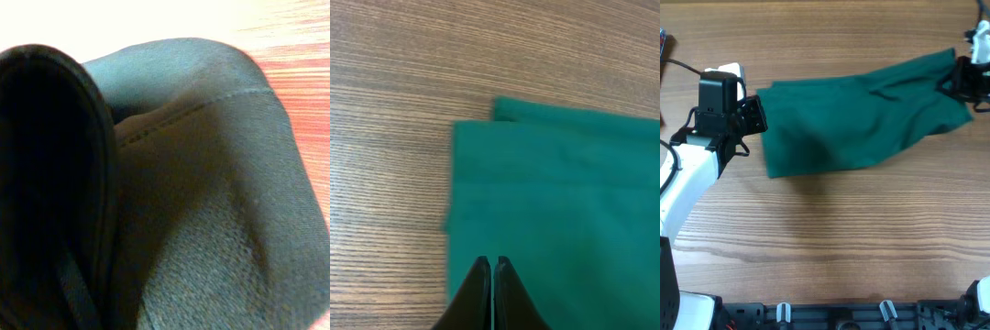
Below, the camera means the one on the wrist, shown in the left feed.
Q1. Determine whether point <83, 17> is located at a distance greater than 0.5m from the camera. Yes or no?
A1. no

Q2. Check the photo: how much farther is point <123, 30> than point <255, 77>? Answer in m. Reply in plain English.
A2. The additional distance from the camera to point <123, 30>, beyond point <255, 77>, is 0.037m.

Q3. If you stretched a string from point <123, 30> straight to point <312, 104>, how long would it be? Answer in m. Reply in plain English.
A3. Point <312, 104> lies at a distance from point <123, 30> of about 0.148m.

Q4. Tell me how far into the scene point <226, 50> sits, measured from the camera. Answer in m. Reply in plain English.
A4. The photo places point <226, 50> at a depth of 0.209m.

